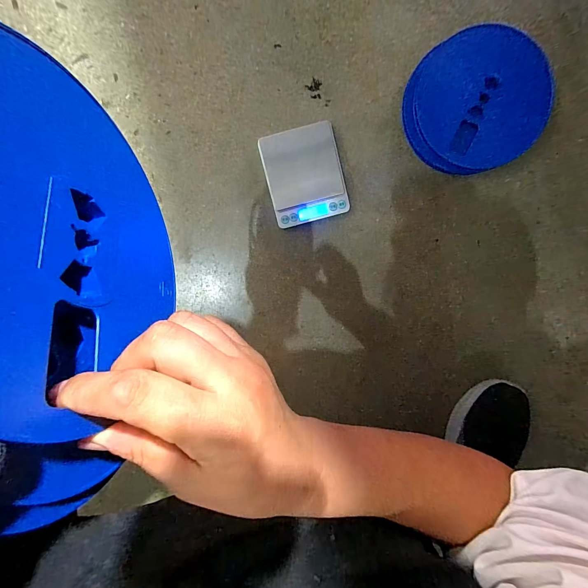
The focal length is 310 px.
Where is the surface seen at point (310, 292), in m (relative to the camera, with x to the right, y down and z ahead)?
(0.025, -0.003, 0.474)

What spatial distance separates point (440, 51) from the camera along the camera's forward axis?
41.6 cm

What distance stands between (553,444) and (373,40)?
662 mm

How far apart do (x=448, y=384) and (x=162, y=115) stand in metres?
0.58

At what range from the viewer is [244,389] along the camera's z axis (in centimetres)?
14.5

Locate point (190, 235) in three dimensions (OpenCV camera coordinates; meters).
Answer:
(-0.153, -0.086, 0.462)

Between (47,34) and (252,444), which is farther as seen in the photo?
(47,34)

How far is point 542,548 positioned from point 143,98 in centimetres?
61.2

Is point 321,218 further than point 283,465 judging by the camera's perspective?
Yes

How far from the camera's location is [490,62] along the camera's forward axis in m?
0.41

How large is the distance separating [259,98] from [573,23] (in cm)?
43.1

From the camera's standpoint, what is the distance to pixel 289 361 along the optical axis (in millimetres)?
481

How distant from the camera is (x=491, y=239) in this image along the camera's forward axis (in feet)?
1.51

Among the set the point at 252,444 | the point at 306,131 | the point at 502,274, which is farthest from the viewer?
the point at 502,274

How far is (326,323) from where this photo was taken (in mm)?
481

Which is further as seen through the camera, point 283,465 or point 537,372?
point 537,372

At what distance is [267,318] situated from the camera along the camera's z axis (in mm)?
479

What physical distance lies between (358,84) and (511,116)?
20.5 centimetres

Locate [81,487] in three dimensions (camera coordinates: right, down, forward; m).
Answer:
(-0.107, 0.098, 0.158)

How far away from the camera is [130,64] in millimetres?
433

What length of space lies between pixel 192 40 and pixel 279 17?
0.397 feet

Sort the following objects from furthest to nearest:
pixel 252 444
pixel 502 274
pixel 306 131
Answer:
pixel 502 274 → pixel 306 131 → pixel 252 444

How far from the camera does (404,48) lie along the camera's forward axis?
0.43 meters
